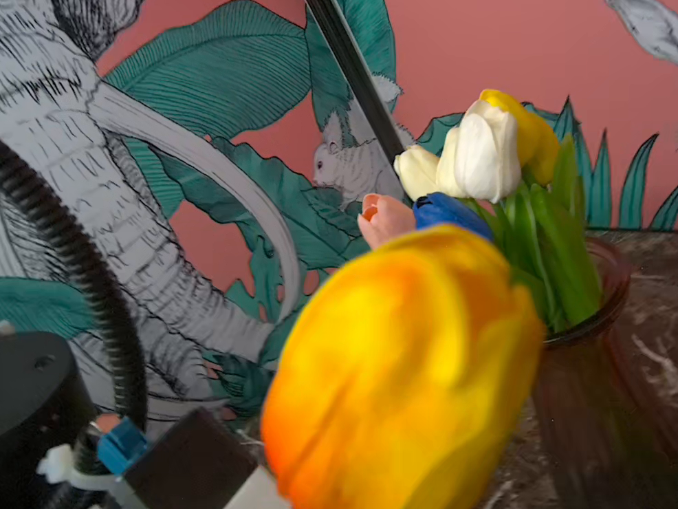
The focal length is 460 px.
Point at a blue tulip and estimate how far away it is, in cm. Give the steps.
Position in the image: (443, 205)
Opposite edges: (414, 208), (484, 220)
Size in pixels = sqrt((484 - 414)^2 + (220 - 208)^2) = 71 px
Physical size: about 3.7 cm
Distance from the camera = focal length * physical size / size in pixels = 460 * 3.7 / 71 = 24.0 cm
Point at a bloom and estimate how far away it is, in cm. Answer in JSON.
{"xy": [388, 219], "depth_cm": 24.9}
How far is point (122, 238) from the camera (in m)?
0.676
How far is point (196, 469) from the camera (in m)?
0.120
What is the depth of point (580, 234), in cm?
27.1
